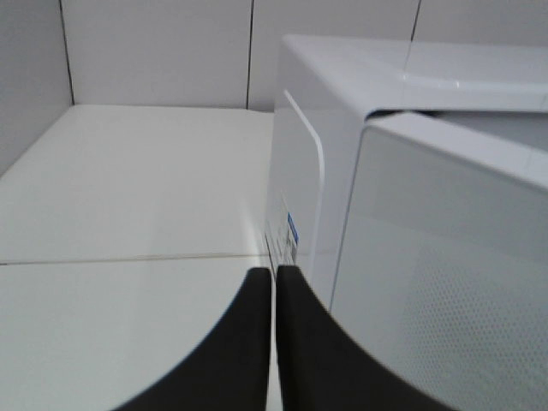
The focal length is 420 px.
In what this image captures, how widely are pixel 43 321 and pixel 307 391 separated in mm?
377

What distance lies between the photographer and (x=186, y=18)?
2.471ft

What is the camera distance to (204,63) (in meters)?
0.803

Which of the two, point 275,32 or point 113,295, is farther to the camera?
point 275,32

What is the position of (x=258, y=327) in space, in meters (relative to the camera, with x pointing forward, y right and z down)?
(0.087, -0.003, 0.029)

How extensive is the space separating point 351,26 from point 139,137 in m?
0.429

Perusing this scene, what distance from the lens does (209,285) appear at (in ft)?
1.363

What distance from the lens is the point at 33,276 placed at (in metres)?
0.418

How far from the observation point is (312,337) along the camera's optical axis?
0.081 metres

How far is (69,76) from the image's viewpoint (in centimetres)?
80.1

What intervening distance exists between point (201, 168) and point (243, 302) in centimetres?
55.8

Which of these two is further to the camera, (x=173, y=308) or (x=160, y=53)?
(x=160, y=53)

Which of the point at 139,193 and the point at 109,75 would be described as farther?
the point at 109,75

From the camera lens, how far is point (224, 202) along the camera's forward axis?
55.1cm

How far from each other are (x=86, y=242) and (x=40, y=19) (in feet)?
1.409

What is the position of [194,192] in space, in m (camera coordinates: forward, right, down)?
(0.574, -0.105, 0.007)

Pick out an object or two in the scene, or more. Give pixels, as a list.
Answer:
- white microwave (385,93)

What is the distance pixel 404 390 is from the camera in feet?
0.207
